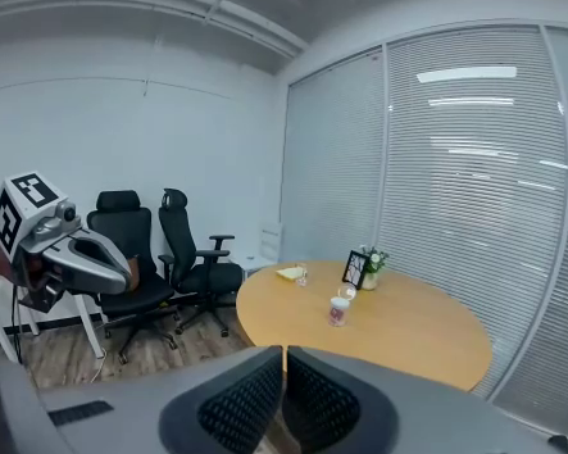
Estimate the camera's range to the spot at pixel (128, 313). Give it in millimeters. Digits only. 1020
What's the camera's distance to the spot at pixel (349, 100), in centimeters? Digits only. 148.0
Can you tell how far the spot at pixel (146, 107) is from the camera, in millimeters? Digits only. 1491
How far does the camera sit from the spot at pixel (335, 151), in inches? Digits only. 63.9
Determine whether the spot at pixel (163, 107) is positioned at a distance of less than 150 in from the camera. Yes
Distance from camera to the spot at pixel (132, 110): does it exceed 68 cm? Yes
